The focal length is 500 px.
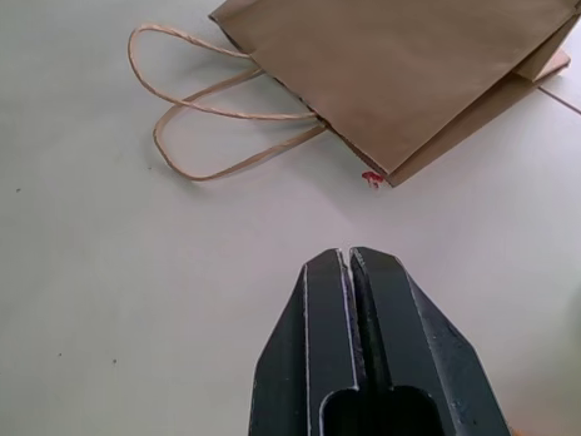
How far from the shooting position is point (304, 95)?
316 millimetres

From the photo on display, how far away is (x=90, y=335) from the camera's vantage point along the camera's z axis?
9.80 inches

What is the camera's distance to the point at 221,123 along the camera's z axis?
1.051 ft

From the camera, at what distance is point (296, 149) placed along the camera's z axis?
301 mm

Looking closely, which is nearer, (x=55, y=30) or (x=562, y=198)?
(x=562, y=198)

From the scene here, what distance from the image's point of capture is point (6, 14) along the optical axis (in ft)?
1.365

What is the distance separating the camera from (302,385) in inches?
2.54

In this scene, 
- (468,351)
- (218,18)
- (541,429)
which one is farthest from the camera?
(218,18)

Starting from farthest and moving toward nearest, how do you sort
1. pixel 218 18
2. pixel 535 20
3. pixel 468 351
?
pixel 218 18 → pixel 535 20 → pixel 468 351

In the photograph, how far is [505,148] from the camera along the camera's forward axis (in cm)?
28.2

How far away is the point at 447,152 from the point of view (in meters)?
0.285

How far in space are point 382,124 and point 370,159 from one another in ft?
0.070

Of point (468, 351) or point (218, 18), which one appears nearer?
point (468, 351)

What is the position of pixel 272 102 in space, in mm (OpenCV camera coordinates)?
(-12, -76, 327)

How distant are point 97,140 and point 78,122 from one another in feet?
0.083

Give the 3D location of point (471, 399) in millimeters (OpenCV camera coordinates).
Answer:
(23, 23, 62)

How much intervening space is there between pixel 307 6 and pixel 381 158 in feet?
0.442

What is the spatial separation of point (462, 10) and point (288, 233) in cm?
17.1

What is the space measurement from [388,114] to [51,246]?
0.207 m

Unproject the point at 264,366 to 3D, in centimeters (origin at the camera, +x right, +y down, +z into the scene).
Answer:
(-0.4, 2.1, 6.9)

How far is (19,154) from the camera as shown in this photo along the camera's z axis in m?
0.324

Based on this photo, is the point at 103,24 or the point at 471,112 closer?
the point at 471,112

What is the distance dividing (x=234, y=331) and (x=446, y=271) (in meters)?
0.109
